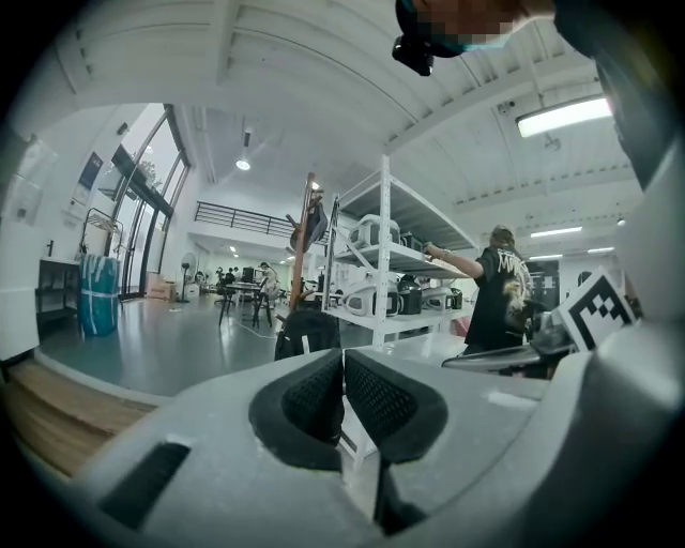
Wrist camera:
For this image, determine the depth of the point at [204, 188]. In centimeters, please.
443.7 centimeters, roughly.
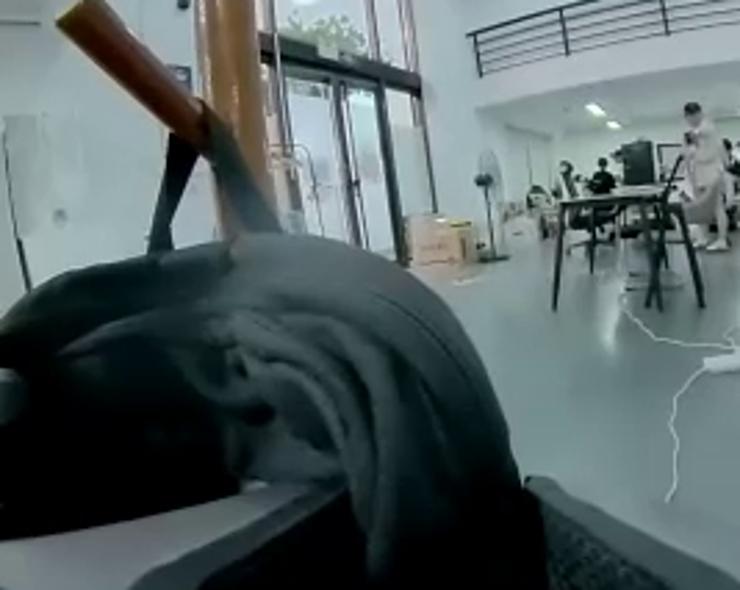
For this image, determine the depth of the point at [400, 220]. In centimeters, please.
523.4 centimeters, roughly.
